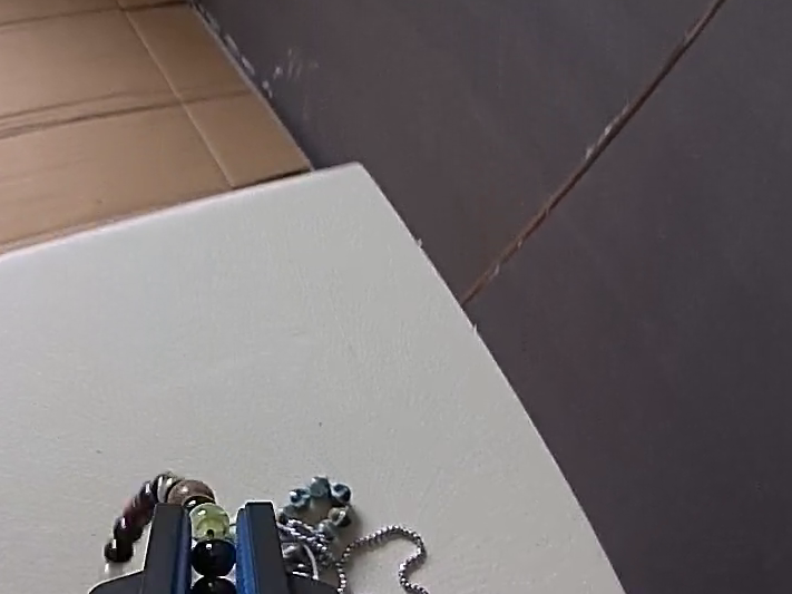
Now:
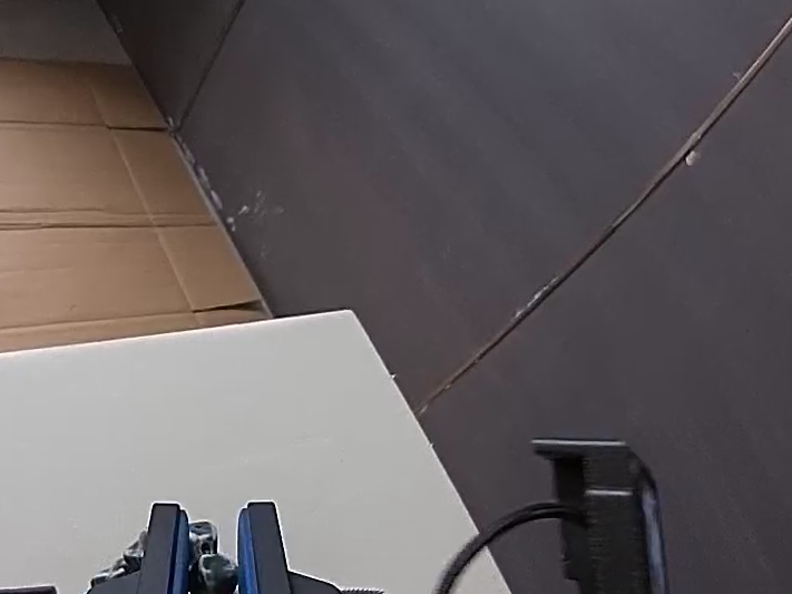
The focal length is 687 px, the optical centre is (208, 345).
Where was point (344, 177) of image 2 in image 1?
[376, 19]
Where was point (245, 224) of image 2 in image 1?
[282, 87]
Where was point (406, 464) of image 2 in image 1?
[441, 358]
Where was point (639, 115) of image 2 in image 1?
out of view
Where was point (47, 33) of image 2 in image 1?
out of view
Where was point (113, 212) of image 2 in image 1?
[135, 95]
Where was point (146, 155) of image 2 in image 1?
[167, 31]
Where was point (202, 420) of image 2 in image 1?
[152, 332]
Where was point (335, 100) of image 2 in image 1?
out of view
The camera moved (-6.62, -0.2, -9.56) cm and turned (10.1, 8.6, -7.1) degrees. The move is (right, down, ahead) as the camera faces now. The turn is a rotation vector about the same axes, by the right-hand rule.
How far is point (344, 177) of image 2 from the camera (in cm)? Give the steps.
Same point in image 1: (376, 19)
Lens distortion: too large to triangulate
Estimated depth ~ 94.0 cm
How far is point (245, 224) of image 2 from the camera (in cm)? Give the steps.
Same point in image 1: (282, 87)
Lens distortion: too large to triangulate
Estimated depth ~ 114.7 cm
